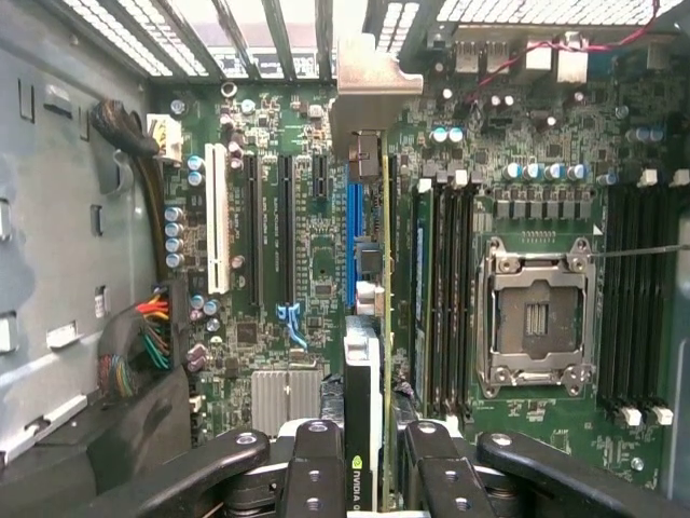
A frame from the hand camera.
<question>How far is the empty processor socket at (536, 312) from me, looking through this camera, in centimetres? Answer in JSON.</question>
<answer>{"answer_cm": 26.7}</answer>
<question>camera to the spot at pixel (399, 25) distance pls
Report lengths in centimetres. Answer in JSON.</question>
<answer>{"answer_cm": 17.7}</answer>
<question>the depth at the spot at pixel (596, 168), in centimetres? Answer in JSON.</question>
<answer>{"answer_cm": 26.1}</answer>
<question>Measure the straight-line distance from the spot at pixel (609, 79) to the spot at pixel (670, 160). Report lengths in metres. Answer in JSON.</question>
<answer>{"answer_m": 0.063}</answer>
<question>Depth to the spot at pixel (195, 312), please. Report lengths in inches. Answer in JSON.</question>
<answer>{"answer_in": 9.9}</answer>
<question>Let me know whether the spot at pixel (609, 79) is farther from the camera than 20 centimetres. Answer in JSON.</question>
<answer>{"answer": true}</answer>
